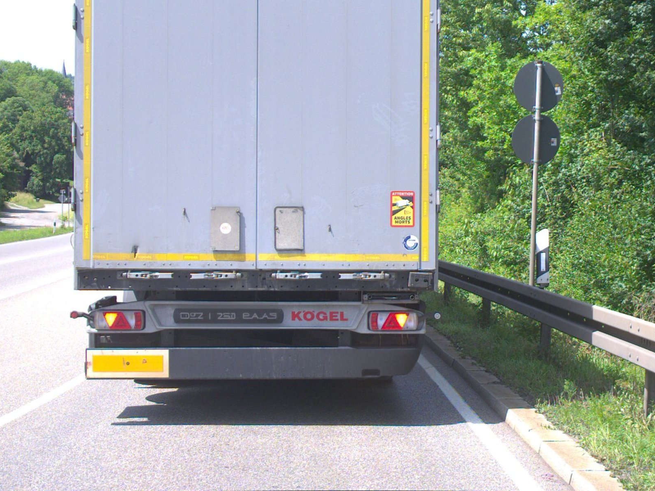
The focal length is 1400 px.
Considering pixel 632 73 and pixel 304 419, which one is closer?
pixel 304 419

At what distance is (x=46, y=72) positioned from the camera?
9666 millimetres

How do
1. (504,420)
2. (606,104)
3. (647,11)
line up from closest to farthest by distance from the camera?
(504,420) < (647,11) < (606,104)

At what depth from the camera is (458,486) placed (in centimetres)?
802

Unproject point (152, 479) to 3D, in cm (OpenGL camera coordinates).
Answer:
(-101, -134, -809)

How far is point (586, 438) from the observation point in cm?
896

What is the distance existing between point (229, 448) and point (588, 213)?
48.1 ft

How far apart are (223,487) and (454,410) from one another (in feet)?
11.8

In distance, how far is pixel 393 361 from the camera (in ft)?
32.4

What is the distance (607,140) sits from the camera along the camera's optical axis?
75.8 feet

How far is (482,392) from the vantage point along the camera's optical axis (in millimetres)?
12014

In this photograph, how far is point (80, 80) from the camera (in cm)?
955

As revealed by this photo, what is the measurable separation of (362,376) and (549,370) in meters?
2.74

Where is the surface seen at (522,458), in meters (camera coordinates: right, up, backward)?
(1.23, -1.33, -8.80)

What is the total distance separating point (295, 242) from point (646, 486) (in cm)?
361

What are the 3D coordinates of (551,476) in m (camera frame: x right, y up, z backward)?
(1.31, -1.35, -8.20)

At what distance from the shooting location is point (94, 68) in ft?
31.8

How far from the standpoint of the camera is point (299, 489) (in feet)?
25.9

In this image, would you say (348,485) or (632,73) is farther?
(632,73)

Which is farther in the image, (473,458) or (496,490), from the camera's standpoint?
(473,458)

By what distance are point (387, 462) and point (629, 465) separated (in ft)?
5.22

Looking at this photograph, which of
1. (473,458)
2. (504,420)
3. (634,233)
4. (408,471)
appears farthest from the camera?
(634,233)

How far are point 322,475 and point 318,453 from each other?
61cm
